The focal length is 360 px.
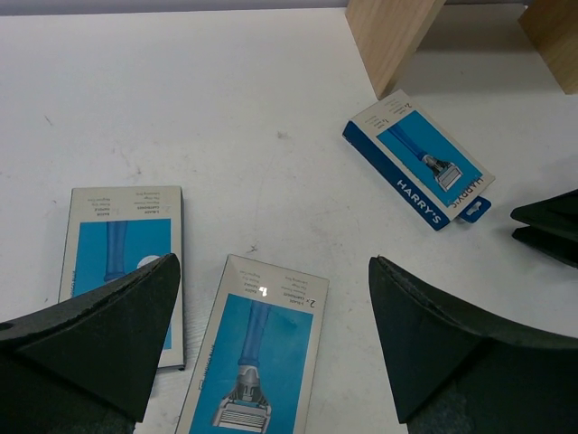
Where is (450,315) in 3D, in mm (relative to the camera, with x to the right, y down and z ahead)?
(39, 22, 84)

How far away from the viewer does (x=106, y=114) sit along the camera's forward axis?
45.3 centimetres

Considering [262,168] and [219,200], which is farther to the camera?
[262,168]

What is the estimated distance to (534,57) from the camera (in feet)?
2.21

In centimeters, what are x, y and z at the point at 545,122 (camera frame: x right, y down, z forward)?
(44.3, -16.9, 60.2)

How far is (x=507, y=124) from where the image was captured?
582mm

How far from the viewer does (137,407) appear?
110 mm

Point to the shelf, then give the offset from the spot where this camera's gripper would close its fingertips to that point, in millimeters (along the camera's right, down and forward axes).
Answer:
(386,41), offset (150, -278, 363)

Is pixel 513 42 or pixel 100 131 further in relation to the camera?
pixel 513 42

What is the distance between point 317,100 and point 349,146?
0.09m

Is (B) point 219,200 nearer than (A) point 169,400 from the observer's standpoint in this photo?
No

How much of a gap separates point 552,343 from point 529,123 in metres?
0.67

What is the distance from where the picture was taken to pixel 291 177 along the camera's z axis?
46.5 cm

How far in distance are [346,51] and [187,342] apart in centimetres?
50.1

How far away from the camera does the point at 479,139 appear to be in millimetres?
556

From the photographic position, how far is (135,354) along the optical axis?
0.11 meters

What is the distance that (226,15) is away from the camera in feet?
1.86

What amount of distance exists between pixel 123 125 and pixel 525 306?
56.3cm
